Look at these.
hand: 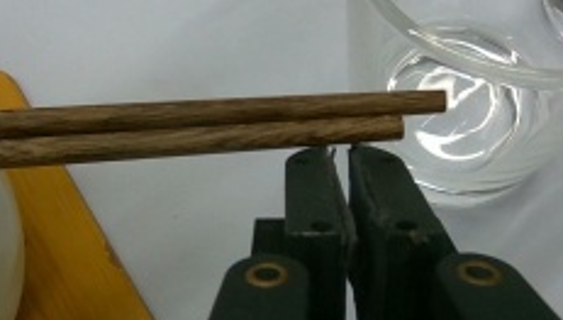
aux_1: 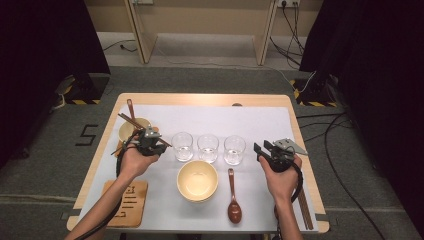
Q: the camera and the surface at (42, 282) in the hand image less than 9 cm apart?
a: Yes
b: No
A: b
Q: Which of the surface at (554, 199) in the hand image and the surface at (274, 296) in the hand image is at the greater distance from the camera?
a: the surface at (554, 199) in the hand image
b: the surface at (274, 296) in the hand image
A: a
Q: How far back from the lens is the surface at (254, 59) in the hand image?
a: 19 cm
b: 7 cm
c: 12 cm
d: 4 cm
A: a
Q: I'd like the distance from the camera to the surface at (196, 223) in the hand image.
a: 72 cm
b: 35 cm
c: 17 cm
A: c
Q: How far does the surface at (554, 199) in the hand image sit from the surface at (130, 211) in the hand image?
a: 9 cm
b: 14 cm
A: b
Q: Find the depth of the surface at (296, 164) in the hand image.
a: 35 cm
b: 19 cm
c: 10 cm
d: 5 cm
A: c
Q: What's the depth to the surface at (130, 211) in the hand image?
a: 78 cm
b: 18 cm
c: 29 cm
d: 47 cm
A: b
